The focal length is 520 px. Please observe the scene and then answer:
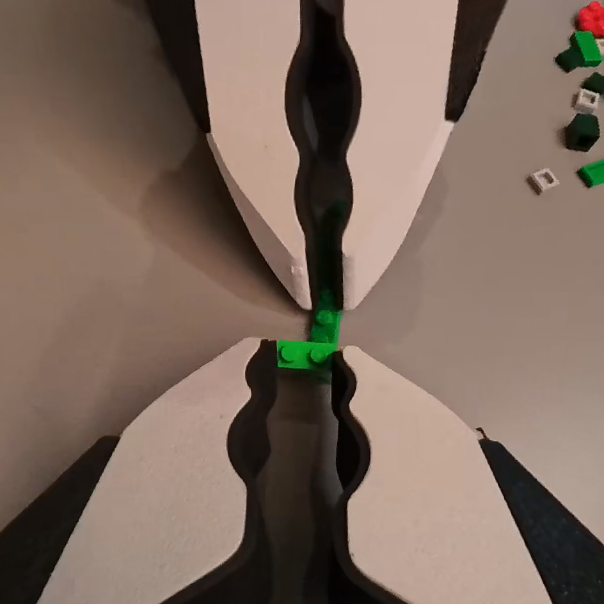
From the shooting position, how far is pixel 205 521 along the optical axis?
7.3 centimetres

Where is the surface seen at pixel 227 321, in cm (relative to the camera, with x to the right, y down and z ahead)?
(-2.3, 0.8, 16.1)

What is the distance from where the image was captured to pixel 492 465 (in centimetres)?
8.5

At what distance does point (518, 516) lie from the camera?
74mm

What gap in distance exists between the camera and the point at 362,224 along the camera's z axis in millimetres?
143

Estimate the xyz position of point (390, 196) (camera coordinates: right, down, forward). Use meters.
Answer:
(0.023, -0.025, 0.141)

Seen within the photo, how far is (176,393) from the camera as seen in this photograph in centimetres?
10.4

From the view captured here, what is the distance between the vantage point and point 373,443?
0.090 meters

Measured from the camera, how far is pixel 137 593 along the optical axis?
0.061 m

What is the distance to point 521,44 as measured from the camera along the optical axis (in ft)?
0.763

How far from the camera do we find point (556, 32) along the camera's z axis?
238 millimetres
